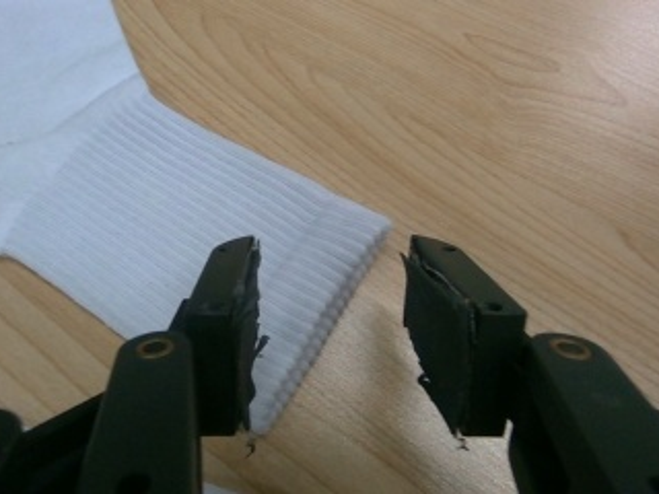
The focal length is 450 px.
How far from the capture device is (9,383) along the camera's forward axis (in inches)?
4.79

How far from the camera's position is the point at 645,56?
0.570 feet

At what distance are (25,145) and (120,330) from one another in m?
0.082

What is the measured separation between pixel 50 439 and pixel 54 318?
0.086m

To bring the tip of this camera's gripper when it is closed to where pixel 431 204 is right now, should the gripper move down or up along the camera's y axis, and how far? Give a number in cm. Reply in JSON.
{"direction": "up", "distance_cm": 2.0}

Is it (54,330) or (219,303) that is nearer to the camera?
(219,303)

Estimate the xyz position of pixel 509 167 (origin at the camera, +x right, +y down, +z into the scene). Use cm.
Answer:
(6.0, -2.6, 15.4)

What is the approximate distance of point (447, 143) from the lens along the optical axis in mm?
157

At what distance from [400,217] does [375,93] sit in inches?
1.99

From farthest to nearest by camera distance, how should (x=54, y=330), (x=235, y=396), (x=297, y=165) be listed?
1. (x=297, y=165)
2. (x=54, y=330)
3. (x=235, y=396)

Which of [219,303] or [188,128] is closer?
[219,303]

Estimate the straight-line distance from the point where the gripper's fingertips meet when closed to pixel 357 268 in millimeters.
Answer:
25

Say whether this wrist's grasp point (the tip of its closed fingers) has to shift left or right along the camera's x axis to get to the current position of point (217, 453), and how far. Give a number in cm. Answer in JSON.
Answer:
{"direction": "left", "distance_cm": 3.0}

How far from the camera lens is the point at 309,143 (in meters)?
0.156

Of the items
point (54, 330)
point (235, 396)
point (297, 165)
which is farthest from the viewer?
point (297, 165)

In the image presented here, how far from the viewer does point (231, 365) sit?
72 millimetres

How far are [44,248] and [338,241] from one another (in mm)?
95

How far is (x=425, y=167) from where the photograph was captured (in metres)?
0.153

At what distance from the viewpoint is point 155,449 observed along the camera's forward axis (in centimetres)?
4.9

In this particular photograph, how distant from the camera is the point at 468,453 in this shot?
120mm

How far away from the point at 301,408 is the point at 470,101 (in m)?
0.120

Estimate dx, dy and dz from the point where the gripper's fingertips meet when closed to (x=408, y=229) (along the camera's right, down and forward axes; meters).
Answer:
(0.025, -0.012, 0.031)

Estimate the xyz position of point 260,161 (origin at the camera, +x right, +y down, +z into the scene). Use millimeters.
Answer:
(-24, -29, 152)

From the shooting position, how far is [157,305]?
132mm

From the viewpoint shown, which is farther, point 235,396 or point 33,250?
point 33,250

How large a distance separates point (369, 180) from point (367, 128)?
2.1cm

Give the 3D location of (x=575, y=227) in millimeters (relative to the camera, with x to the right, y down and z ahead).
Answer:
(77, -6, 146)
